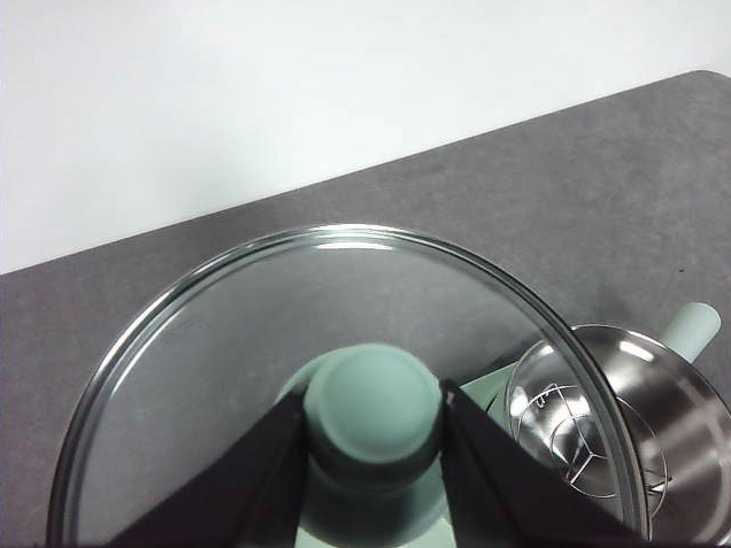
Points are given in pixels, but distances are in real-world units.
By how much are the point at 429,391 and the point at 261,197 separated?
544 millimetres

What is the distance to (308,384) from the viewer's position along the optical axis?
11.7 centimetres

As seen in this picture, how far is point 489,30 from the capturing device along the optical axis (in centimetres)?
58.3

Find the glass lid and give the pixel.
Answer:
(344, 342)

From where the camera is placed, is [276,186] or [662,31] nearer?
[276,186]

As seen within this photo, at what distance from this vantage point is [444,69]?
1.960 feet

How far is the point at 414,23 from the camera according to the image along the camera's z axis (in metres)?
0.53

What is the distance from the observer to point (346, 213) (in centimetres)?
61.5

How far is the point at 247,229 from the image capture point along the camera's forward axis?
1.949 feet

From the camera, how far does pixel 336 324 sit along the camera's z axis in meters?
0.18

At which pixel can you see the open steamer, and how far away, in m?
[643, 422], 0.375 m

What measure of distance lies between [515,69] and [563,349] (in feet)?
1.89

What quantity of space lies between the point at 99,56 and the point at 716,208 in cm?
70.2

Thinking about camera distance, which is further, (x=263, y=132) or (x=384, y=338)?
(x=263, y=132)

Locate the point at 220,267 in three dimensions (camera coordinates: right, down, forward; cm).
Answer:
(-4.5, -0.2, 16.2)

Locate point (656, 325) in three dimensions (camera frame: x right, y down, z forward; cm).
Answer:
(31.0, 5.5, 55.4)

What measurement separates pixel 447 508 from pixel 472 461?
1.53 inches

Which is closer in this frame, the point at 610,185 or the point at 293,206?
the point at 293,206

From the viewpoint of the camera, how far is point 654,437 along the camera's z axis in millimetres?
367
